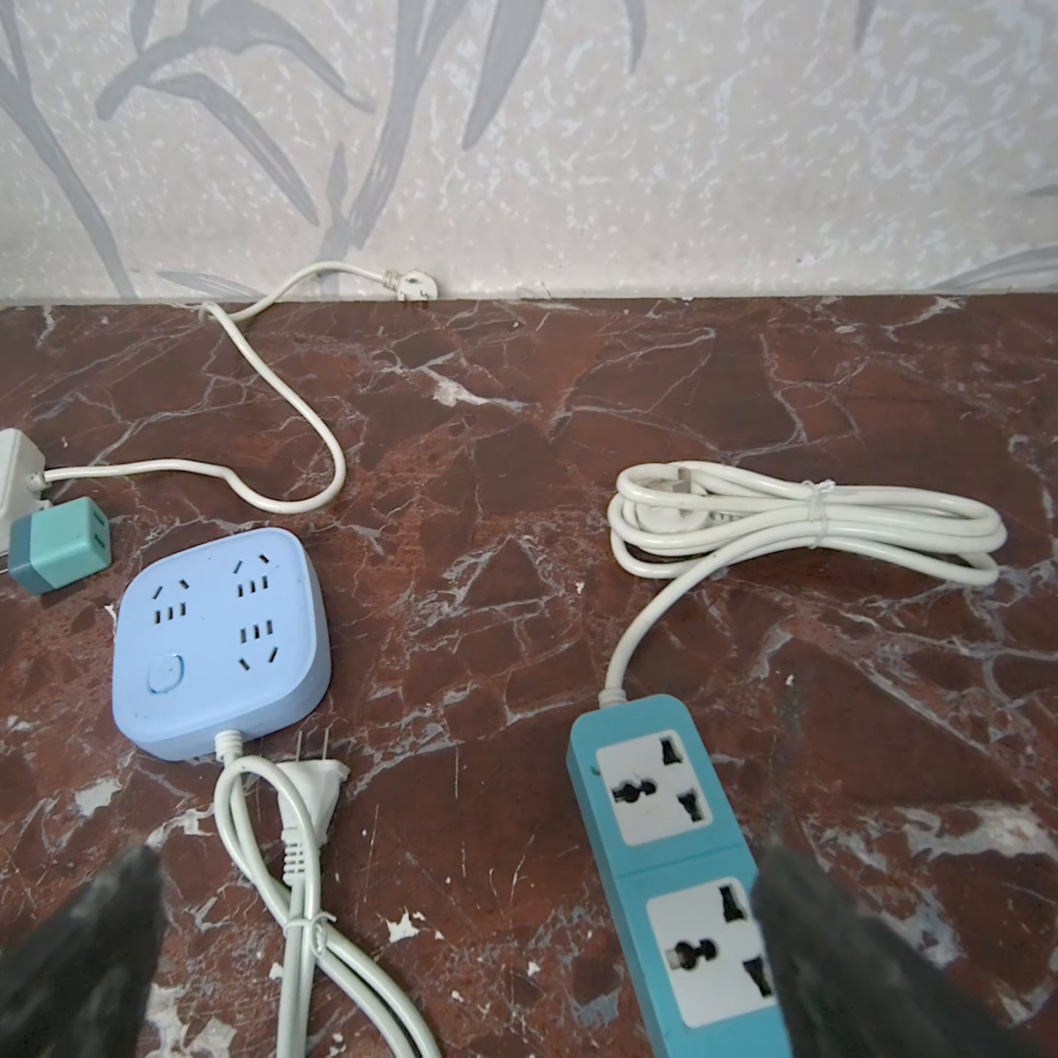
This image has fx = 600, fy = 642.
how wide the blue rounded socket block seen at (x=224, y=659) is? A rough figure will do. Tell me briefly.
Around 10 cm, I'd say.
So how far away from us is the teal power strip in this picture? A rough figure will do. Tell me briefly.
Estimated at 21 cm.
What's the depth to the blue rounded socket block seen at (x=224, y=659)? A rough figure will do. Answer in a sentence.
The depth is 28 cm.
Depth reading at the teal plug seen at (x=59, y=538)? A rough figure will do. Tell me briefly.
Looks like 34 cm.
